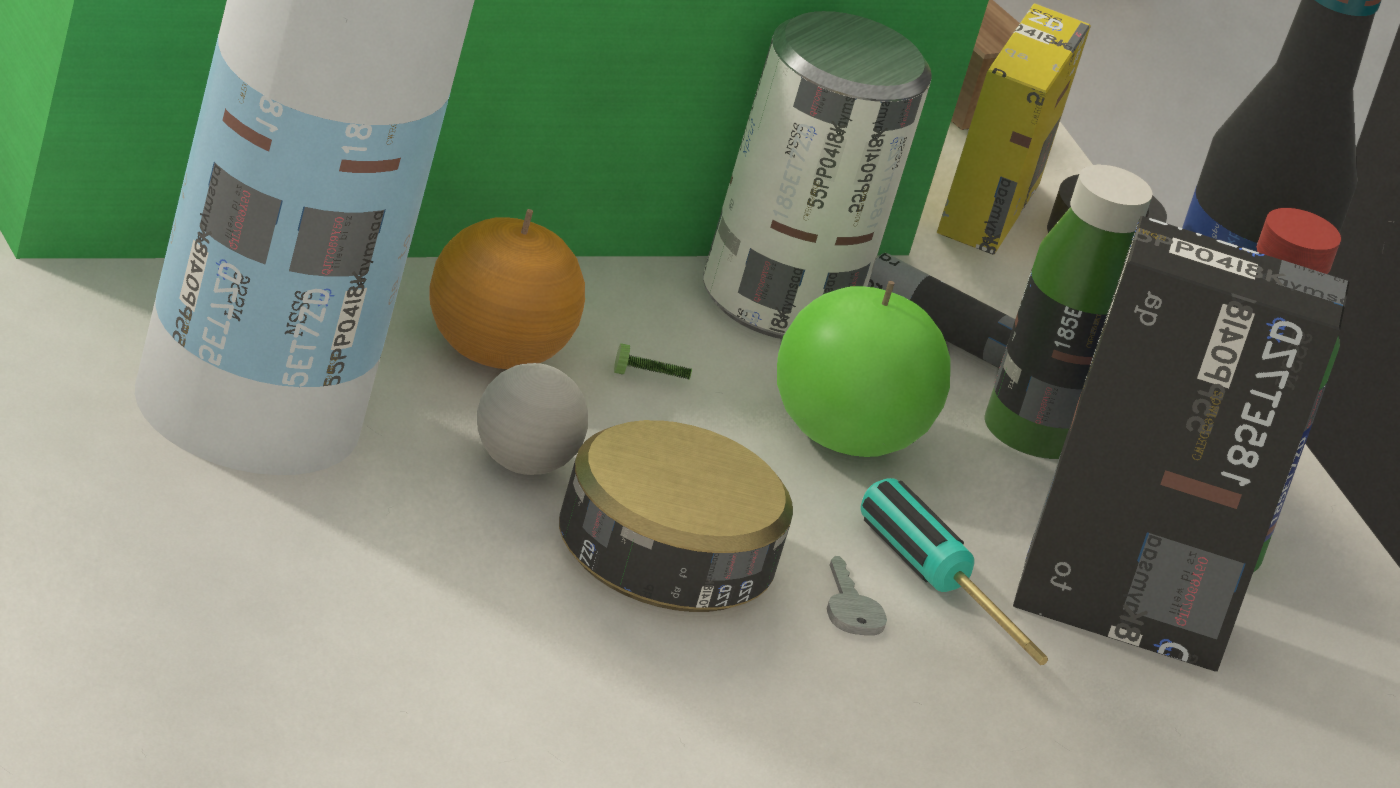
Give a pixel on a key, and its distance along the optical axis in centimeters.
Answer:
[853,605], 228.5 centimeters

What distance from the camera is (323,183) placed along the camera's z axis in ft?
7.217

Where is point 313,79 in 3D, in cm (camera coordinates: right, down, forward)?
(-14.0, -11.4, 217.8)

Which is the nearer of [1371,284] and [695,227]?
[695,227]

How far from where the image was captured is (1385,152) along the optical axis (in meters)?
3.050

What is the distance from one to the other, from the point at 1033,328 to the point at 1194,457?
0.145 metres

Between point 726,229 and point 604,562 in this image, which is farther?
point 726,229

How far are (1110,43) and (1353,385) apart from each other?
1.627m

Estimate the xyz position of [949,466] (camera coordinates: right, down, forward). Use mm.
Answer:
(99, 29, 2397)

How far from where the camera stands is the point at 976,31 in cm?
248.0

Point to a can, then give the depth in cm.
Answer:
[675,516], 224.6 cm

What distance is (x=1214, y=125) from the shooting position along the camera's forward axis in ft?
15.113

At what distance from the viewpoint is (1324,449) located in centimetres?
310.1

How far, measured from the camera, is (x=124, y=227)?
2.365 metres

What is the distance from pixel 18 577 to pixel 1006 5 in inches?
102.25

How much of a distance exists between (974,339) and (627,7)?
204 mm

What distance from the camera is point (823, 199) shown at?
2411 mm

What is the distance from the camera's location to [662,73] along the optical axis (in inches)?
95.56
